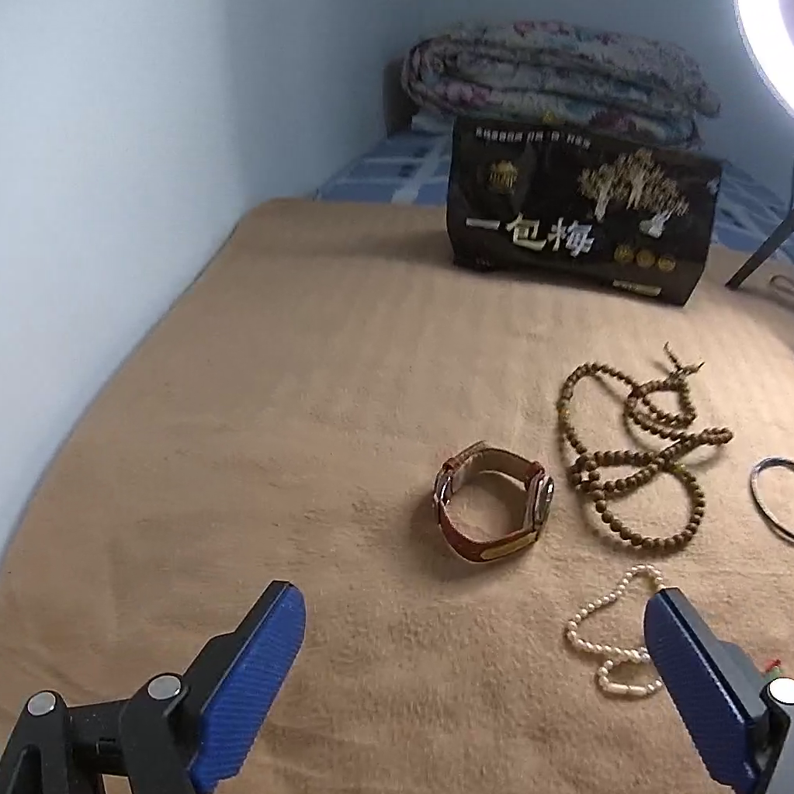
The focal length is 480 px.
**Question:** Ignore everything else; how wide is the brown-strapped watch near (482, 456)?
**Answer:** The brown-strapped watch near (482, 456): about 5.5 centimeters.

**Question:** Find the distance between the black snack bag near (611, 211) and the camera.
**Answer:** It's roughly 35.6 centimeters from the lens.

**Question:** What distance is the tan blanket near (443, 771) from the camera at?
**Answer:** Depth: 15.9 centimeters.

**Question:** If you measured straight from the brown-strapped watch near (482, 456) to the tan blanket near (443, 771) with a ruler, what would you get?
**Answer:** The distance is about 15.1 centimeters.

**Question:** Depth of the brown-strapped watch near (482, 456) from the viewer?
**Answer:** Close to 24.4 centimeters.

